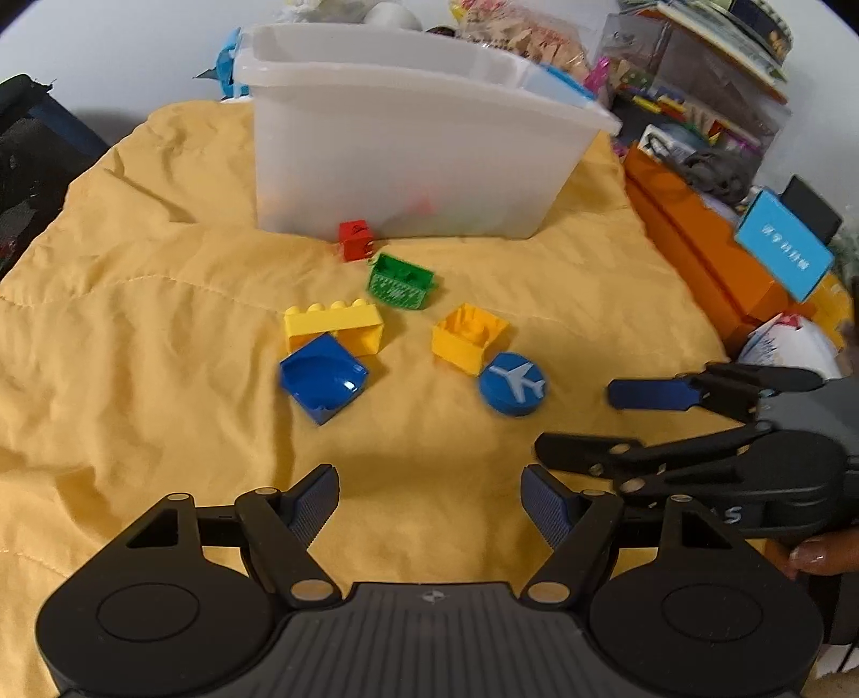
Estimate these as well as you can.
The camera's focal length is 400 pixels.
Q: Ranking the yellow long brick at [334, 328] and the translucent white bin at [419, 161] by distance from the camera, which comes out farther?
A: translucent white bin
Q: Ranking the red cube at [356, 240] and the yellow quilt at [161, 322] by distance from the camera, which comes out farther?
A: red cube
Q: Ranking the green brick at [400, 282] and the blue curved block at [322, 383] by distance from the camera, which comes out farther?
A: green brick
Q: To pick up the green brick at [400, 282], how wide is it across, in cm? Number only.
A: 3.6
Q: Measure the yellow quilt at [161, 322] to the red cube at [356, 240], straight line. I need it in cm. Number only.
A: 13.5
